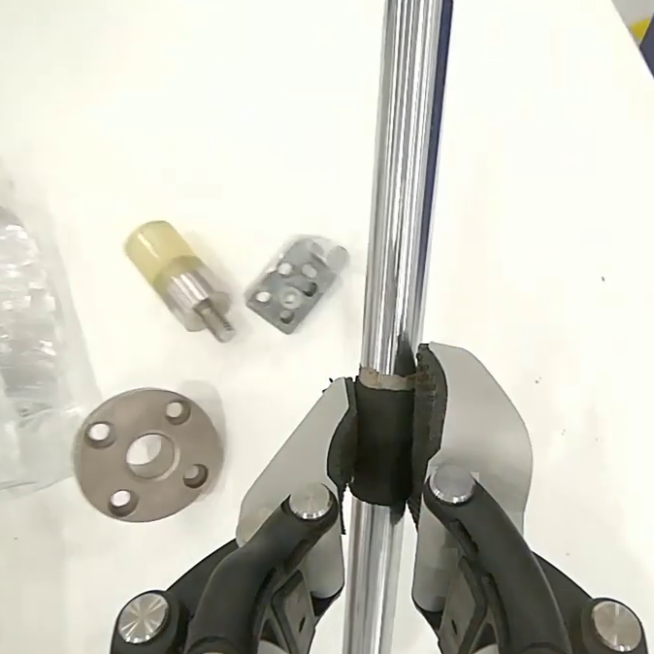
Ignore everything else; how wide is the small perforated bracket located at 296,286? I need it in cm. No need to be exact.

3

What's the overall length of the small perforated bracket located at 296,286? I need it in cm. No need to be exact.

5

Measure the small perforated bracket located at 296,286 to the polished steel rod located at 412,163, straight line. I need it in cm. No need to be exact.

11

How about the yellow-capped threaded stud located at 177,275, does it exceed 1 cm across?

Yes

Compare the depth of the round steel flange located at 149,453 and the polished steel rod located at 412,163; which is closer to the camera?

polished steel rod

